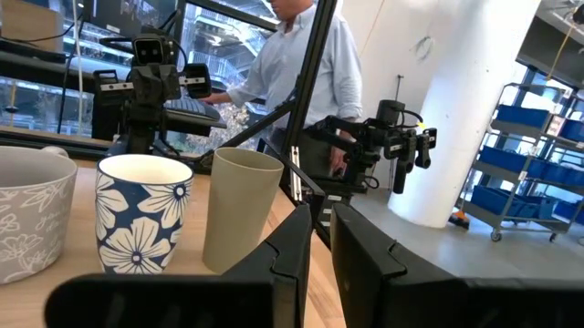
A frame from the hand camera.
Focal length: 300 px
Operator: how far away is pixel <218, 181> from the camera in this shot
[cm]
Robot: 31.8 cm
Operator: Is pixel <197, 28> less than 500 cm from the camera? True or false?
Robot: true
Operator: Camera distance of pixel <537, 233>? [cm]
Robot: 405.9 cm
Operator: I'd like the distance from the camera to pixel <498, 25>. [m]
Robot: 2.767 m
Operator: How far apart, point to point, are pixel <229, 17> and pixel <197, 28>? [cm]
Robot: 34.2 cm
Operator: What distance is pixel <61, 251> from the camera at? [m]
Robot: 0.293 m
